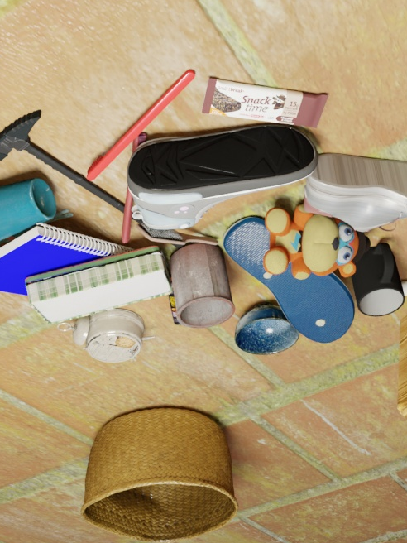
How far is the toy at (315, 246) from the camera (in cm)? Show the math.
Edge pixels: (269, 242), (367, 242)
Actual span parallel to the image plane ≈ 14.9 cm
Apparent span = 367 − 269 = 98 px
Focal length ≈ 760 px
Depth = focal length × actual span / apparent span = 760 × 14.9 / 98 = 115.6 cm
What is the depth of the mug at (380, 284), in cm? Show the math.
Edge pixels: (370, 247), (388, 314)
Actual span parallel to the image plane ≈ 11.4 cm
Apparent span = √((388 − 370)² + (314 − 247)²) = 69 px
Depth = focal length × actual span / apparent span = 760 × 11.4 / 69 = 125.6 cm
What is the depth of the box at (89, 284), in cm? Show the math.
Edge pixels: (30, 303), (165, 269)
Actual span parallel to the image plane ≈ 21.2 cm
Apparent span = √((165 − 30)² + (303 − 269)²) = 139 px
Depth = focal length × actual span / apparent span = 760 × 21.2 / 139 = 115.9 cm
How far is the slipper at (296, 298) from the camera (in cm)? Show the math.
Edge pixels: (240, 219), (345, 333)
Actual span parallel to the image plane ≈ 25.4 cm
Apparent span = √((345 − 240)² + (333 − 219)²) = 155 px
Depth = focal length × actual span / apparent span = 760 × 25.4 / 155 = 124.5 cm
